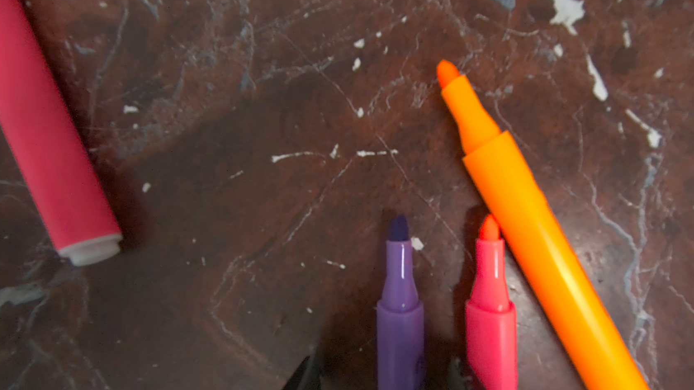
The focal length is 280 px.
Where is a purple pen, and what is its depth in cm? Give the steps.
Pixel: (399, 307)
Edges: (377, 339), (423, 339)
Apparent span = 423 - 377 = 46 px
Real span ≈ 1.4 cm
Depth = focal length × real span / apparent span = 280 × 1.4 / 46 = 8.5 cm
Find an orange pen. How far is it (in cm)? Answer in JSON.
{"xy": [496, 164], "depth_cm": 7.9}
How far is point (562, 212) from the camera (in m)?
0.091
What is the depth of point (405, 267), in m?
0.085
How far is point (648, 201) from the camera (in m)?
0.089
